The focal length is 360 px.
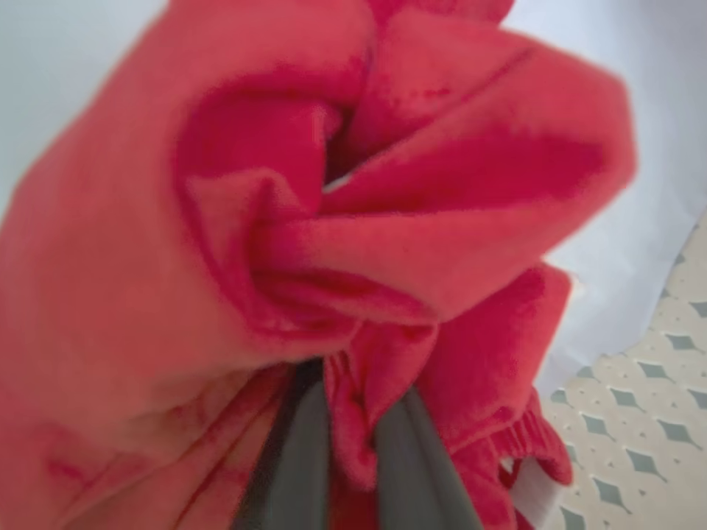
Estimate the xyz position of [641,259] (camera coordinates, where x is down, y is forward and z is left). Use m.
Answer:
(-0.004, 0.248, -0.200)

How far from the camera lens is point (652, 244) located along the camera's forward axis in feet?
0.81

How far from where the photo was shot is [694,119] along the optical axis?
22.4 cm

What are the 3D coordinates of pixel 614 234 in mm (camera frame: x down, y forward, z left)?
(-20, 234, -170)

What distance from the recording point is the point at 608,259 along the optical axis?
239mm

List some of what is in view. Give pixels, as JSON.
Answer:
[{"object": "bright red soft fabric garment", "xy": [284, 242]}]

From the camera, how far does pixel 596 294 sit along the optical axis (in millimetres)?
245

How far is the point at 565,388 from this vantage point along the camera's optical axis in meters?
0.27

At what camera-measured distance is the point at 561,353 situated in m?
0.26

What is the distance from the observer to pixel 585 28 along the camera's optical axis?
0.19 meters

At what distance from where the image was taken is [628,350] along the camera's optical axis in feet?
0.91

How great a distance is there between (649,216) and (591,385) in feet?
0.43

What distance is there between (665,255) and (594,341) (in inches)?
3.05

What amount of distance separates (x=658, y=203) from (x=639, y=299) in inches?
2.75

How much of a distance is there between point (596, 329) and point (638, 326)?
0.145 ft
